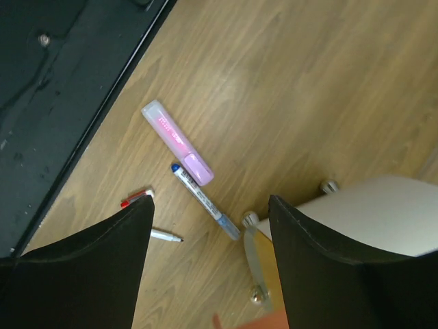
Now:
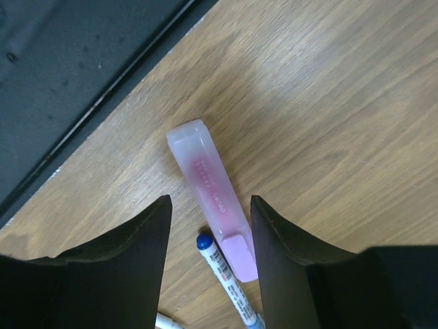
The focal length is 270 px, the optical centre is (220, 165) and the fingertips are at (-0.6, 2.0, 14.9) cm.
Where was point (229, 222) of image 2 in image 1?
[184, 148]
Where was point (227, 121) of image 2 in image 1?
[168, 98]
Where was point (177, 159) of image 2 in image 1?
[150, 119]
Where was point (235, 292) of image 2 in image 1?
[202, 196]
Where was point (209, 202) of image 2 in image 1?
[171, 139]
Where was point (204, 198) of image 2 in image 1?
[168, 137]
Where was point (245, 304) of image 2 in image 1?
[211, 204]
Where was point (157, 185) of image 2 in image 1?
[142, 141]
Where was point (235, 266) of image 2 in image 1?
[196, 174]
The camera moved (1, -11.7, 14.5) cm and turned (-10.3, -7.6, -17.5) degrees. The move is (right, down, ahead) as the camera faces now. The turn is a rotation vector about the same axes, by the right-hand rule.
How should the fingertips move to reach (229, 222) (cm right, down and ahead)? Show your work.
In image 1: (184, 148)
Lens distortion: small
Without the rotation = (184, 148) rotated by (10.3, 7.6, 17.5) degrees = (233, 94)
Disparity in y = 94 - 222 = -128 px
Pixels from centre = 94 - 165 = -71 px
Depth = (focal length × move down - pixels from centre × move ahead) / disparity = (270 × (-11.7) - (-71) × 14.5) / (-128) = (-3159 - (-1029.5)) / (-128) = -2129.5 / (-128) = 16.6 cm
Right of the camera = (x - centre x) × depth / focal length = (229 - 220) × 16.6 / 270 = 0.6 cm
Down from the camera = (y - centre y) × depth / focal length = (222 - 165) × 16.6 / 270 = 3.5 cm
Offset = (right, down, depth) - fingertips = (0.6, 3.5, 16.6) - (-0.6, 2.0, 14.9) = (1.2, 1.5, 1.7) cm
Between the fingers? no
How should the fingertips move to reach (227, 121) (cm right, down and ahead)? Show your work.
In image 1: (168, 98)
Lens distortion: small
Without the rotation = (168, 98) rotated by (10.3, 7.6, 17.5) degrees = (233, 37)
Disparity in y = 37 - 121 = -84 px
Pixels from centre = 37 - 165 = -128 px
Depth = (focal length × move down - pixels from centre × move ahead) / disparity = (270 × (-11.7) - (-128) × 14.5) / (-84) = (-3159 - (-1856)) / (-84) = -1303 / (-84) = 15.5 cm
Right of the camera = (x - centre x) × depth / focal length = (227 - 220) × 15.5 / 270 = 0.4 cm
Down from the camera = (y - centre y) × depth / focal length = (121 - 165) × 15.5 / 270 = -2.5 cm
Offset = (right, down, depth) - fingertips = (0.4, -2.5, 15.5) - (-0.6, 2.0, 14.9) = (1.0, -4.5, 0.6) cm
Between the fingers? no
